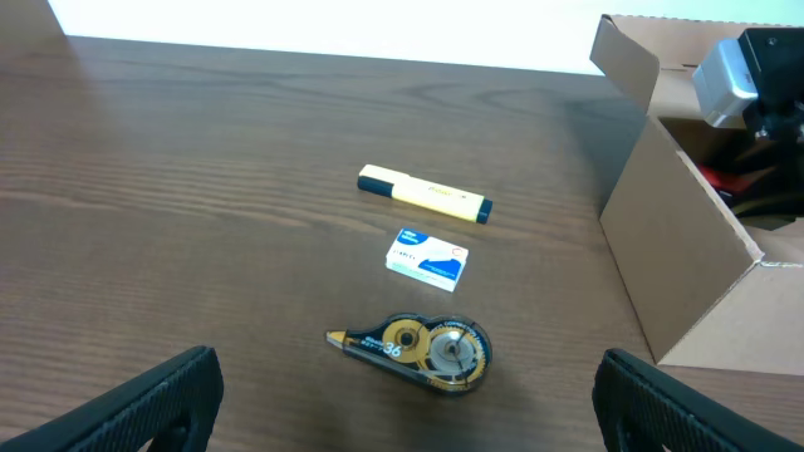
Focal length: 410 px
Along the tool's pointing axis, how far past the tip is the yellow highlighter at pixel (422, 195), in centimetres? Reply in plain English. Answer: Around 24.9 cm to go.
